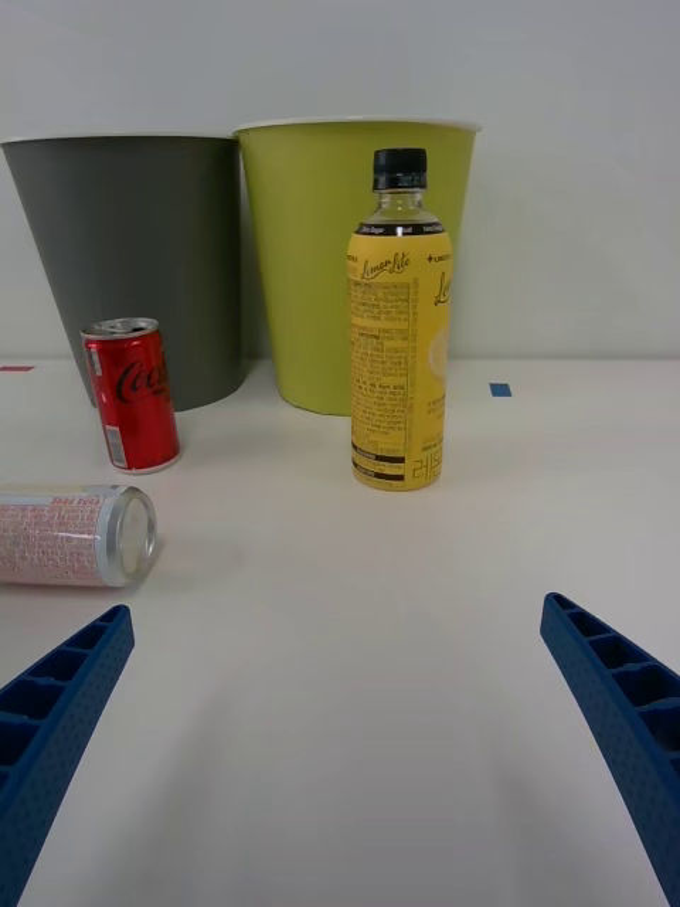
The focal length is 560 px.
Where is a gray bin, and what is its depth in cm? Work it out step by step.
Position in the image: (163, 228)
Edge pixels: (47, 274), (239, 272)
Apparent span = sqrt((239 - 47)**2 + (274 - 272)**2) = 192 px
Physical span ~ 16.5 cm
Distance from the camera = focal length * physical span / apparent span = 560 * 16.5 / 192 = 48.1 cm
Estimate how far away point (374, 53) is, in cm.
51.0
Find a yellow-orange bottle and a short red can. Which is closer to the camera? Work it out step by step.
Yellow-orange bottle: at (400, 269), depth ~ 31.0 cm
Short red can: at (128, 373), depth ~ 37.6 cm
Compare the depths: 31.0 < 37.6
Answer: yellow-orange bottle
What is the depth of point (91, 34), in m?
0.525
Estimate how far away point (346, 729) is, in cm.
21.6
